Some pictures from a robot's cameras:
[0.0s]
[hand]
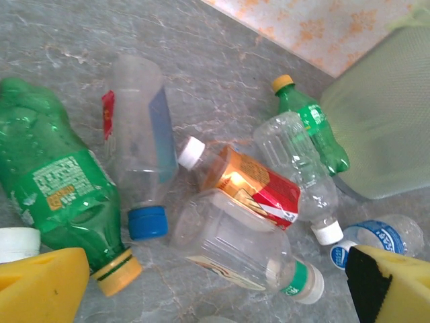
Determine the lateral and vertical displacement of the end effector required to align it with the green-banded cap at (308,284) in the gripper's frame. right: 0.093 m; down: 0.149 m
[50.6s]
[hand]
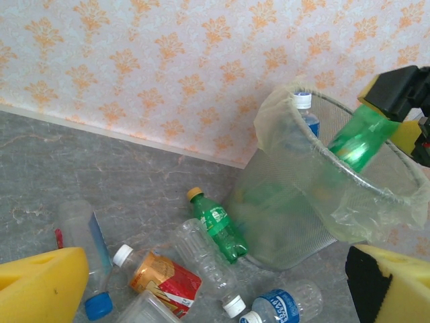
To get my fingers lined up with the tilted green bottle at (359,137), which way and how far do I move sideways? right: 0.192 m
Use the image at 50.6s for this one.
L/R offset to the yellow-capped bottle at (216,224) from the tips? right: 0.003 m
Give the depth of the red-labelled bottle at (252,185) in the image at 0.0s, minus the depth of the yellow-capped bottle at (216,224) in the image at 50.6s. -0.230 m
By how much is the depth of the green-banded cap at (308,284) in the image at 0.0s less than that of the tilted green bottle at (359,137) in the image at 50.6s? 0.092 m
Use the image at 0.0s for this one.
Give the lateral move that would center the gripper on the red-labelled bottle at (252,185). right: 0.035 m
